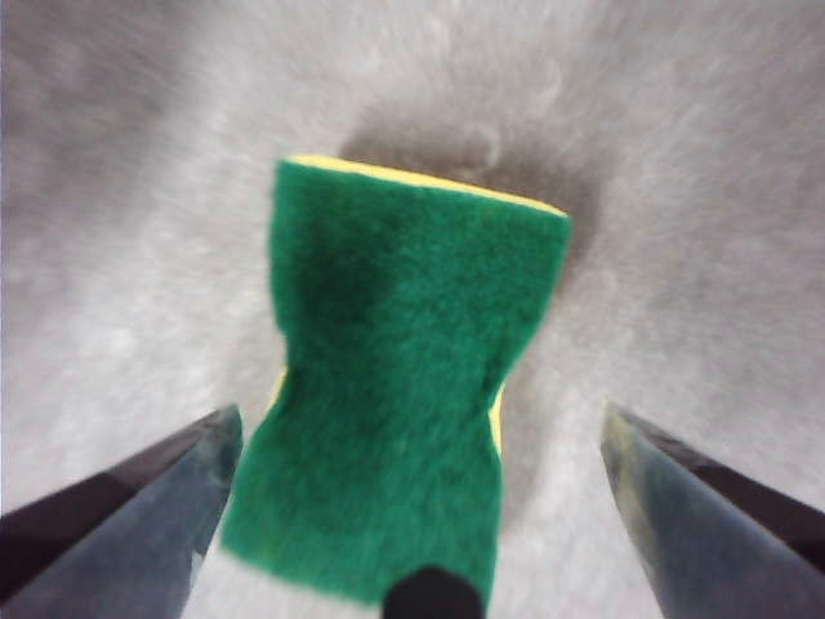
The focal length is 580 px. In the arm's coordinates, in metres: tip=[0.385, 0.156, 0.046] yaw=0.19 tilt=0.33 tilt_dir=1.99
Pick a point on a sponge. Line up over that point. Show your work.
Sponge: at (401, 388)
Spot straight below the gripper: (422, 420)
Gap right in the image ≈ -0.005 m
Gap up in the image ≈ 0.008 m
Image right, in the arm's axes = (cos(yaw), sin(yaw)) = (cos(0.19), sin(0.19)) = (0.982, 0.189)
Image up, in the arm's axes = (-sin(yaw), cos(yaw)) = (-0.189, 0.982)
Move = gap right * image right + gap up * image up = -0.005 * (0.982, 0.189) + 0.008 * (-0.189, 0.982) = (-0.006, 0.007) m
Target = tip + move = (0.385, 0.156) + (-0.006, 0.007) = (0.379, 0.163) m
Length of the move = sqrt((-0.006)^2 + 0.007^2) = 0.009 m
Lined up already (within 0.02 m)? 0.009 < 0.02, so yes
